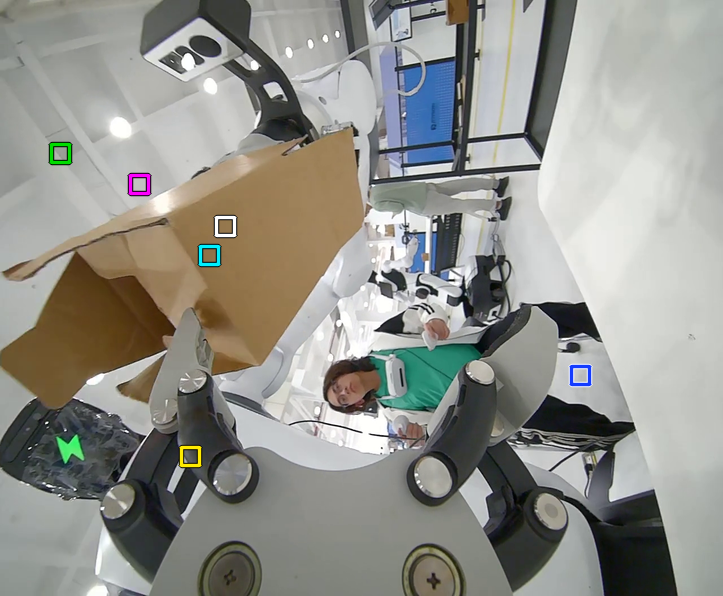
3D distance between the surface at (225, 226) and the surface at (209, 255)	14 millimeters
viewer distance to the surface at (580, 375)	1387 millimeters
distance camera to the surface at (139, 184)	2924 millimeters
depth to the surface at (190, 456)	66 millimeters
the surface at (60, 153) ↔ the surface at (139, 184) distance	696 millimeters
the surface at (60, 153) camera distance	2321 millimeters
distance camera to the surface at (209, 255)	111 millimeters
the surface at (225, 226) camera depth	116 millimeters
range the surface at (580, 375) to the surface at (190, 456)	1903 millimeters
